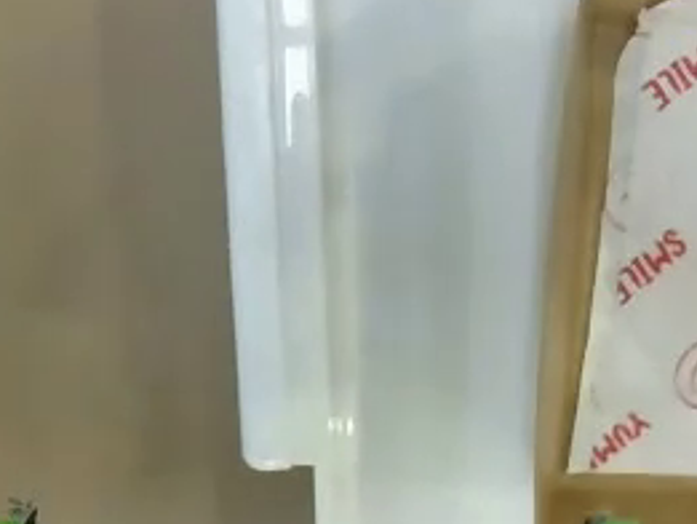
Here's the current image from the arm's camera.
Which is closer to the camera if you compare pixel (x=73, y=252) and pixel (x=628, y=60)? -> The nearer one is pixel (x=628, y=60).
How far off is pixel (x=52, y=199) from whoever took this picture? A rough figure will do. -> Around 230 millimeters.
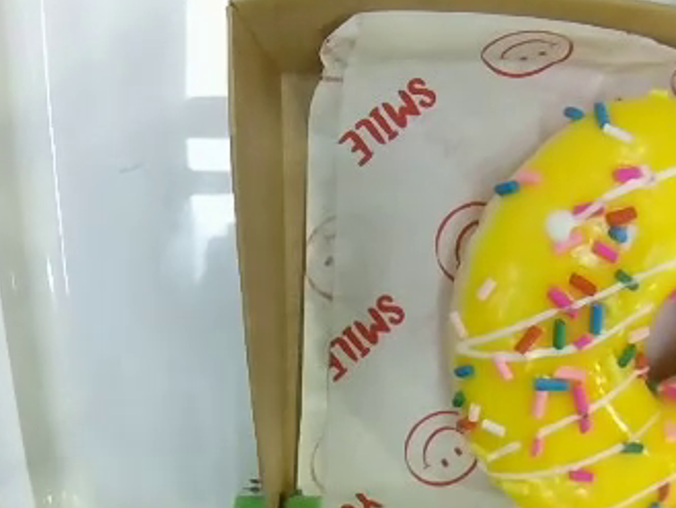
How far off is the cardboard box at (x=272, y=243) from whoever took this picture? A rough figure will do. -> Around 143 millimeters.
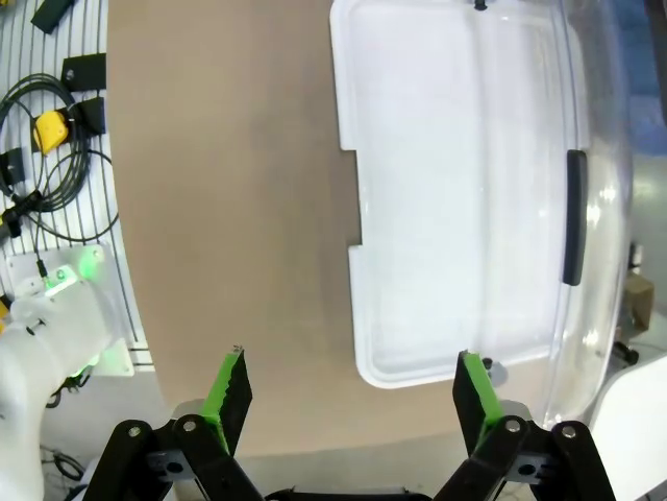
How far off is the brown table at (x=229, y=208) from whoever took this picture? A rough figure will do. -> Around 402 millimeters.
